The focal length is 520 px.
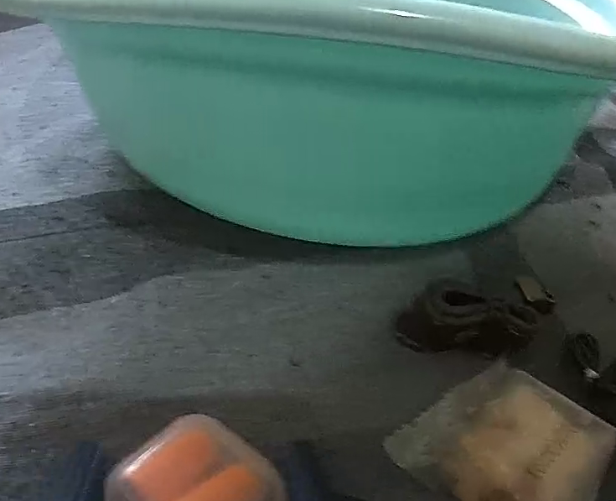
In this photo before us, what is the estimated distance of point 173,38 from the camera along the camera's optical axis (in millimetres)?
105

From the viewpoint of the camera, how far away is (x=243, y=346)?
5.53 inches

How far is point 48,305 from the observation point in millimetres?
142

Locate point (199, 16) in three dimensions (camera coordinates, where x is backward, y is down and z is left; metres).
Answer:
(-0.085, -0.043, 0.017)

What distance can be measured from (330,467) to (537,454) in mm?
52

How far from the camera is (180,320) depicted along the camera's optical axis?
14.4 centimetres

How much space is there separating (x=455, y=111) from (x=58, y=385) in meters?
0.124

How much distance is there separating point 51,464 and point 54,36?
0.987 feet

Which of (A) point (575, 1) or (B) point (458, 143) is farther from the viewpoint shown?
(A) point (575, 1)

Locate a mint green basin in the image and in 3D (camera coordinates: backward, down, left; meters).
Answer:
(332,112), at (-0.118, -0.032, -0.007)

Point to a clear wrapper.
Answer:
[516,469]

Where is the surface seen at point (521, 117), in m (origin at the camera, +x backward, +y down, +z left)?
(-0.123, -0.035, -0.056)

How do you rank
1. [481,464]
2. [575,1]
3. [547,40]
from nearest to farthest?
[547,40] < [481,464] < [575,1]

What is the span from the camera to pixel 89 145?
0.672 ft

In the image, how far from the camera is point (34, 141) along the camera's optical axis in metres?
0.206

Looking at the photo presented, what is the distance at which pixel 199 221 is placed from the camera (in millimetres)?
176

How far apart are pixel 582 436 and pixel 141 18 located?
0.139 m

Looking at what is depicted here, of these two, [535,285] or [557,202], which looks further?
[557,202]

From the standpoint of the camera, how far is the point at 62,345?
13.2cm
